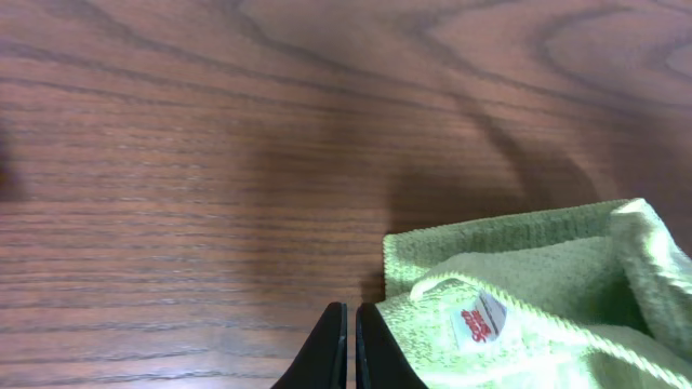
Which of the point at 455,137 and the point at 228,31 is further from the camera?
the point at 455,137

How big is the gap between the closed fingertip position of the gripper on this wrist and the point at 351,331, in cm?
9.2

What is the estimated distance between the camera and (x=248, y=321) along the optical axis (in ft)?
0.556

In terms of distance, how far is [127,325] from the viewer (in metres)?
0.157

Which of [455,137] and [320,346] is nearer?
[320,346]

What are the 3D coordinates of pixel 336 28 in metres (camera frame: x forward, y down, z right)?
(0.204, -0.097, -0.007)

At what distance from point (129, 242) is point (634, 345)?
200 mm

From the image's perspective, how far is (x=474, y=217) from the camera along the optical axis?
0.675 feet

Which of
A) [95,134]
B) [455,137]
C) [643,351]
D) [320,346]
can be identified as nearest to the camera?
[320,346]

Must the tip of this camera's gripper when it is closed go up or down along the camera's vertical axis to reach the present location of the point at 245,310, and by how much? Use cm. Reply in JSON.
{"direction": "down", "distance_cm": 2.2}

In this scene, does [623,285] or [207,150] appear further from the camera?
[207,150]

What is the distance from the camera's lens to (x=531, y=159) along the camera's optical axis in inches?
8.71

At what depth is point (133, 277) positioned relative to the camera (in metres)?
0.161

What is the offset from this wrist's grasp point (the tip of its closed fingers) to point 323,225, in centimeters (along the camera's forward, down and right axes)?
(9.0, -1.8, -1.2)

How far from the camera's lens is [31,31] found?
167 mm

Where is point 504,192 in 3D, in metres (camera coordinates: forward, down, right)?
(0.213, -0.001, 0.095)

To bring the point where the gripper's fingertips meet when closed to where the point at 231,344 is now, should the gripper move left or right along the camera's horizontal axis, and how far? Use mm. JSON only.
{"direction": "left", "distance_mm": 55}

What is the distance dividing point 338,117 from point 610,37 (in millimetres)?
217

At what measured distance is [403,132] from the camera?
0.204 meters

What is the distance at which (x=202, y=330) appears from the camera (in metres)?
0.164

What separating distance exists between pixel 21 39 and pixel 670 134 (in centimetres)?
40.0

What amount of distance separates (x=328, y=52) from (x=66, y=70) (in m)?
0.131

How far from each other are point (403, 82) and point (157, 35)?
0.446 feet

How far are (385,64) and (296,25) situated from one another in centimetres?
5.5

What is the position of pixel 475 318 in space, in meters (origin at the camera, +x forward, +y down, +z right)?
(0.181, 0.064, 0.065)

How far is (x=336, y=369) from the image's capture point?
0.068 m

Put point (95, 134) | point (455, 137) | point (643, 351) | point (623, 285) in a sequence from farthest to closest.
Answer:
1. point (455, 137)
2. point (95, 134)
3. point (623, 285)
4. point (643, 351)
